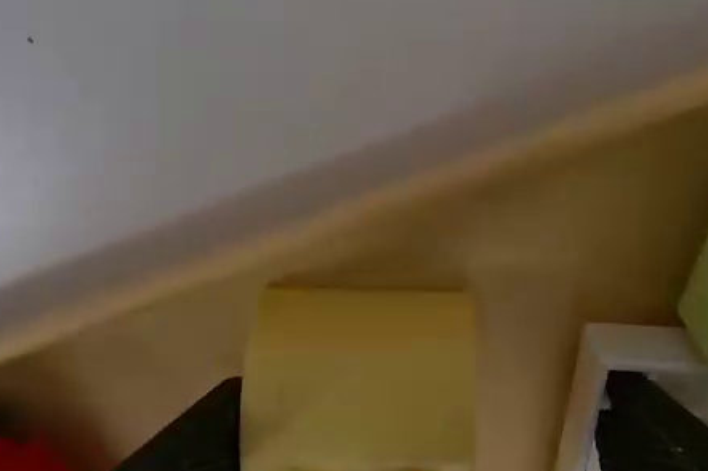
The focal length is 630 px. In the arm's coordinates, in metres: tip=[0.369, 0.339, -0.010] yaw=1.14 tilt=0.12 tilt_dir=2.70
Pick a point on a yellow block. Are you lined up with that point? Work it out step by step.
Yellow block: at (361, 391)
Spot straight below the gripper: (428, 407)
Gap right in the picture: about -0.008 m
Gap up in the picture: about 0.016 m
Picture right, in the arm's axes = (cos(yaw), sin(yaw)) = (cos(1.14), sin(1.14)) = (0.418, 0.909)
Picture up, in the arm's axes = (-sin(yaw), cos(yaw)) = (-0.909, 0.418)
Move = gap right * picture right + gap up * picture up = -0.008 * (0.418, 0.909) + 0.016 * (-0.909, 0.418) = (-0.018, -0.001) m
Target = tip + move = (0.369, 0.339) + (-0.018, -0.001) = (0.351, 0.338) m
Distance to move = sqrt((-0.018)^2 + (-0.001)^2) = 0.018 m
Lined up (within 0.02 m)? 0.018 < 0.02, so yes
